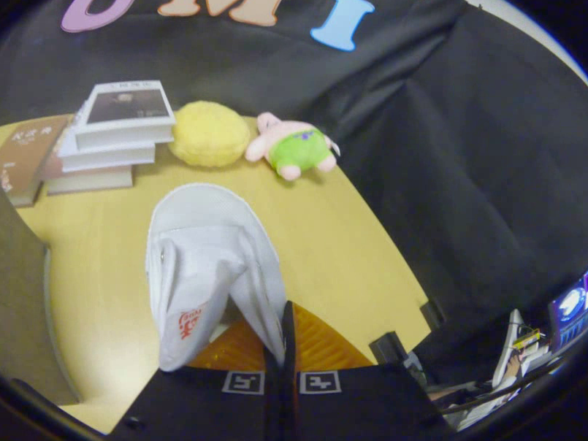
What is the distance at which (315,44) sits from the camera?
0.594 meters

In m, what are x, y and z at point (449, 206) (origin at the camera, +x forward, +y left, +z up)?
(0.789, -0.606, 0.061)

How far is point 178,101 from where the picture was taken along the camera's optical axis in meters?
0.644

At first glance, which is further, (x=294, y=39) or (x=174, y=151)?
(x=294, y=39)

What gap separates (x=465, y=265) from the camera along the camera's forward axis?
2.434ft

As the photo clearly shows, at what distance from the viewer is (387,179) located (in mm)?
1013

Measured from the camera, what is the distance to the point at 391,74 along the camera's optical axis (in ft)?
2.465

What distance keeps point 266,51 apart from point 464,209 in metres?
0.947

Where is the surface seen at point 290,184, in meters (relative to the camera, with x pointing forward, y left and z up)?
(0.520, 0.008, 0.091)

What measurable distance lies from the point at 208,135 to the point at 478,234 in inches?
36.66

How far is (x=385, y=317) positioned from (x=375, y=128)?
0.938 m

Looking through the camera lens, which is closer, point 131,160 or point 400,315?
point 131,160

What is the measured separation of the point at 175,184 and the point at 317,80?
0.674m

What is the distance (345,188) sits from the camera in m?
0.596

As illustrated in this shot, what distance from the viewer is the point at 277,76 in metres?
0.678

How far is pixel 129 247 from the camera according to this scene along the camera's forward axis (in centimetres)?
28.8

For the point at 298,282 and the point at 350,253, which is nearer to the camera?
the point at 298,282

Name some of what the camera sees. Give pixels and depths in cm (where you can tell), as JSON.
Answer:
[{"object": "yellow plush", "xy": [207, 133], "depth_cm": 39.1}, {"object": "white shoe", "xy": [210, 258]}, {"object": "yellow table", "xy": [323, 236], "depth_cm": 44.9}, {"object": "brown book", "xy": [27, 152]}]
